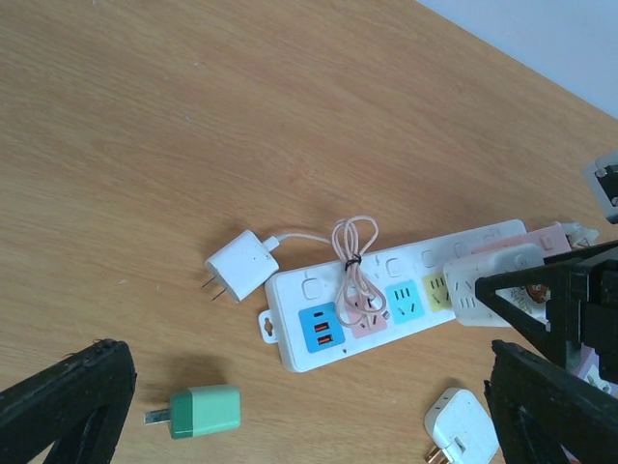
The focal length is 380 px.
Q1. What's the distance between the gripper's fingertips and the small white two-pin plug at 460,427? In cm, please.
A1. 31.3 centimeters

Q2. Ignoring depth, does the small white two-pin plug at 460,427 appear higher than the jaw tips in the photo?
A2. no

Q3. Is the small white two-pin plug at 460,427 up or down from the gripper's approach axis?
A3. down

